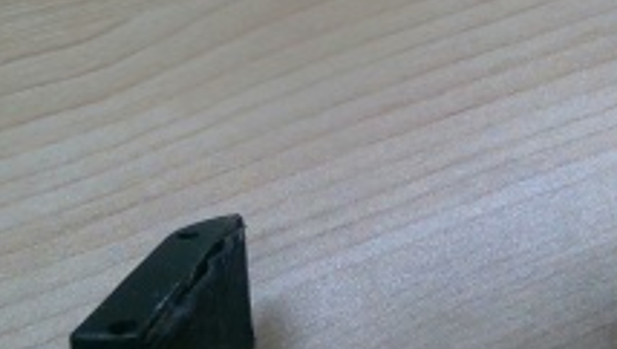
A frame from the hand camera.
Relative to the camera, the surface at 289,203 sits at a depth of 12 cm.
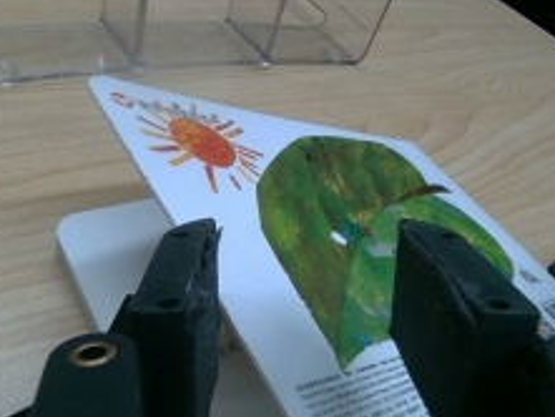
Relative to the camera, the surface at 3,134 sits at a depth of 22 cm.
